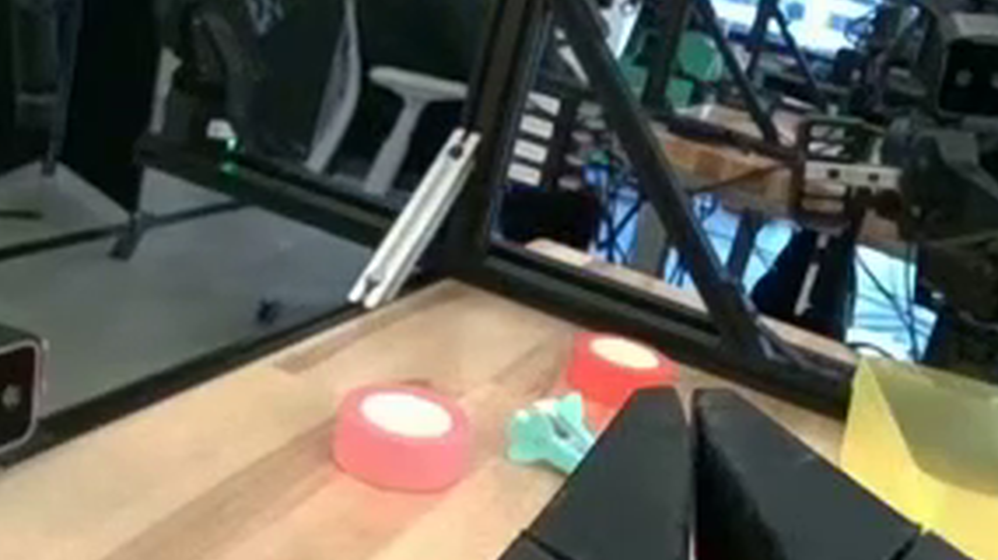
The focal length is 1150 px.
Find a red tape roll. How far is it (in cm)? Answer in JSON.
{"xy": [404, 425], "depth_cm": 52.8}
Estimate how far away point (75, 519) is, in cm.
42.6
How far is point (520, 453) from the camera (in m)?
0.57
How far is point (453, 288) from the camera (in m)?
0.81
